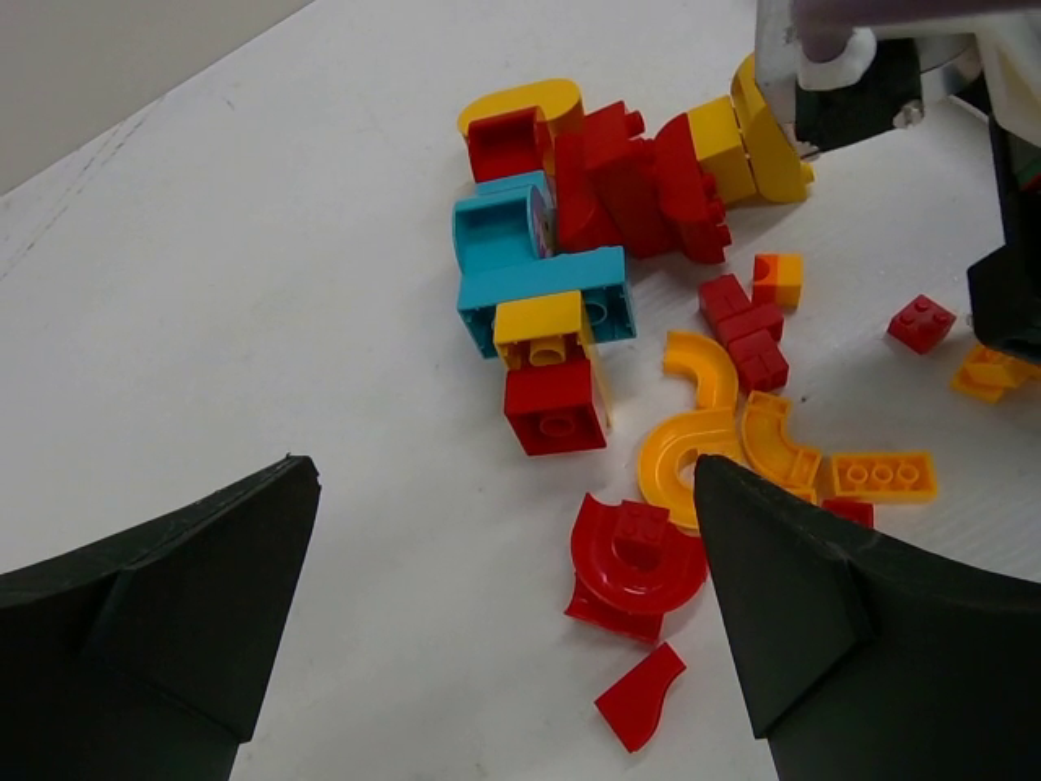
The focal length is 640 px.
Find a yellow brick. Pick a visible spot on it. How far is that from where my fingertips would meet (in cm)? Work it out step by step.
Where the fingertips would meet: at (500, 469), depth ≈ 14.9 cm
Yellow brick: at (713, 121), depth ≈ 27.1 cm
Ahead = object depth − fingertip depth = 27.1 − 14.9 = 12.2 cm
Right of the fingertips ≈ 8.7 cm
Down from the fingertips ≈ -13.6 cm
Total distance = √(ahead² + right² + down²) = √(12.2² + 8.7² + (-13.6)²) = 20.2 cm
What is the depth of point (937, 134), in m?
0.28
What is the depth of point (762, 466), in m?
0.24
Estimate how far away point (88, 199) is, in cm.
45.6
